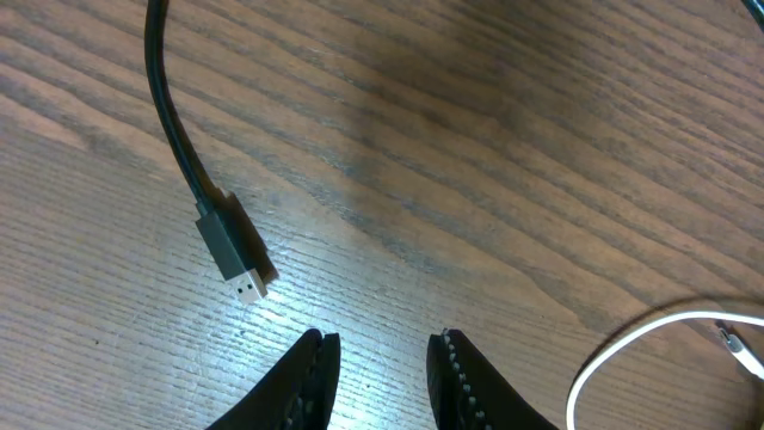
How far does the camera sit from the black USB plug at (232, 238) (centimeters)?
15.3 cm
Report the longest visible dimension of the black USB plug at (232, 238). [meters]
0.042 m
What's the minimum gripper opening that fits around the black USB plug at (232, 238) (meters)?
0.020 m
